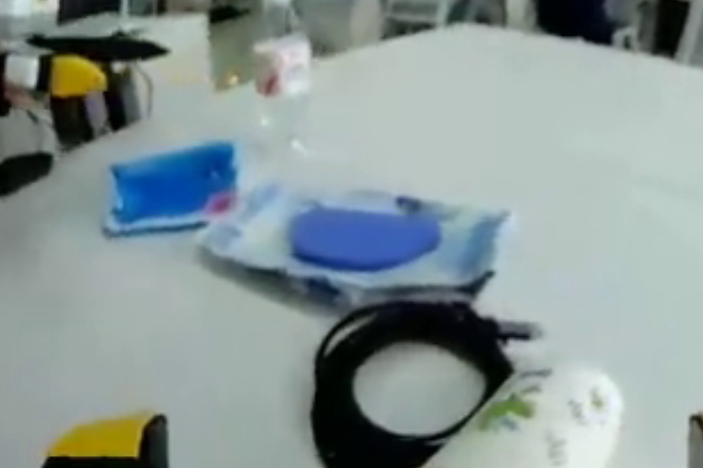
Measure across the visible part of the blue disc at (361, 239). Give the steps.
True size: about 10.3 cm
Edges: (291, 239), (439, 239)
Size in the image = 439 - 291 = 148 px
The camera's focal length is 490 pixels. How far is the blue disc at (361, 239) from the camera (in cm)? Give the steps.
Distance from the camera = focal length * true size / size in the image = 490 * 10.3 / 148 = 34.1 cm
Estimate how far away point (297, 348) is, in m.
0.259
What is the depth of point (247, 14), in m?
4.794
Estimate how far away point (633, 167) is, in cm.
45.1
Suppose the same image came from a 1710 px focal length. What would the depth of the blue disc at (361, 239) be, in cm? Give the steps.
Distance from the camera = focal length * true size / size in the image = 1710 * 10.3 / 148 = 119.0 cm
